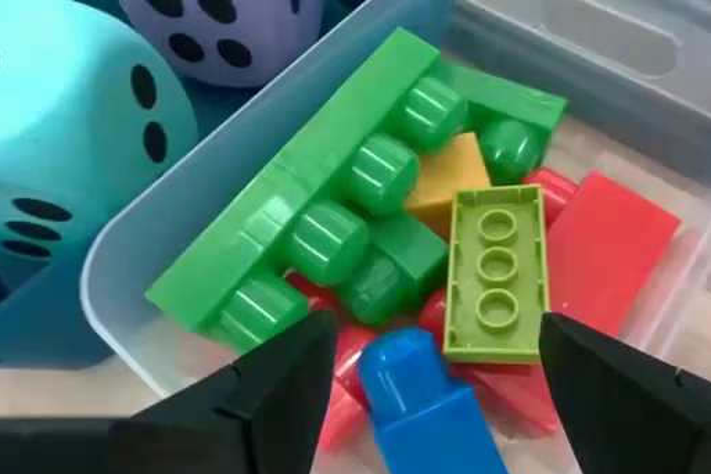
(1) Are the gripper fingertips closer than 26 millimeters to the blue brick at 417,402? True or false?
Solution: False.
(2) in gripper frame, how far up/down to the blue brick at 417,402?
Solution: 36 millimeters down.
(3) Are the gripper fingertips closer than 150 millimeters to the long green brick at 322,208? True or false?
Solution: True.
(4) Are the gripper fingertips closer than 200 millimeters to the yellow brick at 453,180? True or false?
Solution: True.
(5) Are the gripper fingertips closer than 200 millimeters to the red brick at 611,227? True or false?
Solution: True.
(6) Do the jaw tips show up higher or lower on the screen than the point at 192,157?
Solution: Lower.
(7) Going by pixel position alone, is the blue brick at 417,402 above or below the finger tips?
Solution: Below.
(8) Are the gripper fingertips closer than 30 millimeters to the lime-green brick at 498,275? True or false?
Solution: False.
